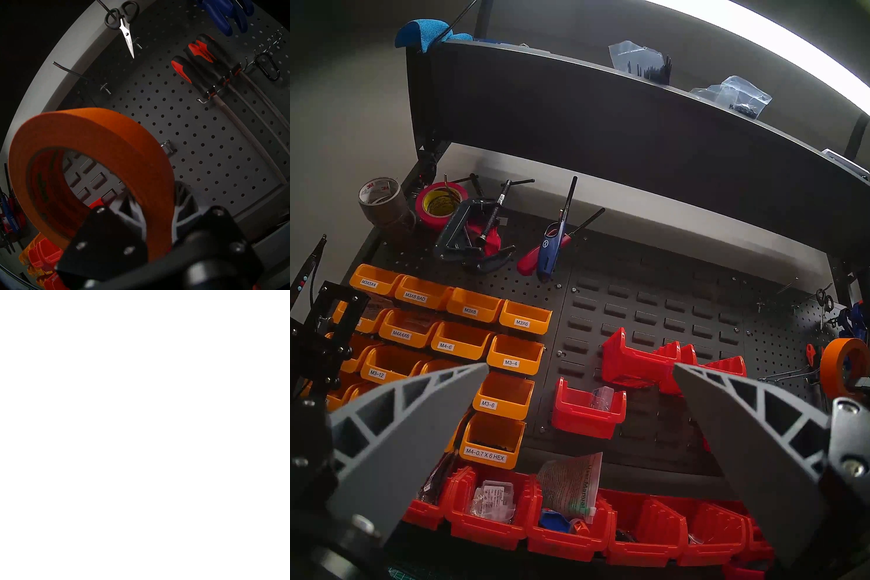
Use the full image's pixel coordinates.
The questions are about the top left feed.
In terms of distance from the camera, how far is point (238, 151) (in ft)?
0.810

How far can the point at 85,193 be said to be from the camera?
0.391 meters

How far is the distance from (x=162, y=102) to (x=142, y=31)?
0.613ft

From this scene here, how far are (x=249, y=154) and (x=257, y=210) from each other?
168 mm

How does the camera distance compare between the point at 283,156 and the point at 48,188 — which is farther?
the point at 283,156

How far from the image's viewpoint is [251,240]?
0.330 m

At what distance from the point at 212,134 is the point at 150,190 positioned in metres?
0.231

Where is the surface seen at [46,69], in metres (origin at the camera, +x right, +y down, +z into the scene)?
(-0.471, -0.351, 0.615)

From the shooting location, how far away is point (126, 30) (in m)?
0.209

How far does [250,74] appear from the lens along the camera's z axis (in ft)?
0.746

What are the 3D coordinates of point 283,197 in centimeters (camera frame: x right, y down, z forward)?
(31.9, 12.4, 25.7)

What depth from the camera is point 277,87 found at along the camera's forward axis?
0.689 ft

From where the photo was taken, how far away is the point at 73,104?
1.304ft

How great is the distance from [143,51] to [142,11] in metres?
0.123

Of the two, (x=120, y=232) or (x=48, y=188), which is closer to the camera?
(x=120, y=232)

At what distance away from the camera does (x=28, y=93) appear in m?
0.674

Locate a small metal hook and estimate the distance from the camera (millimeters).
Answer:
[166, 145], 295 millimeters
